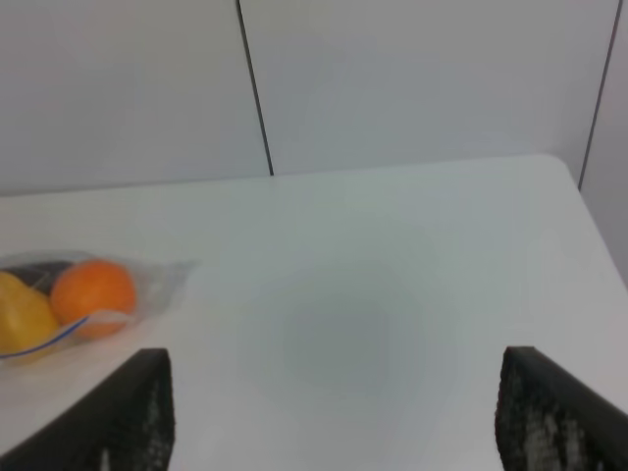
Which of these two is further from the camera: the point at (475, 210), the point at (475, 373)?

The point at (475, 210)

The point at (341, 330) is it farther from camera than the point at (200, 252)?

No

Tell me how far into the scene the point at (154, 142) sits, measured from the camera. Round it.

Roughly 28in

Report the depth value at the point at (119, 335). Round it.

Roughly 23in

Now find how far the point at (620, 126) is from the point at (200, 252). Round it.

Roughly 20in

Is it more than 60in from the camera to the point at (620, 126)?

No

If I drew a straight line from the point at (475, 373) to the point at (475, 210), how long would it be? Round it.

Roughly 9in

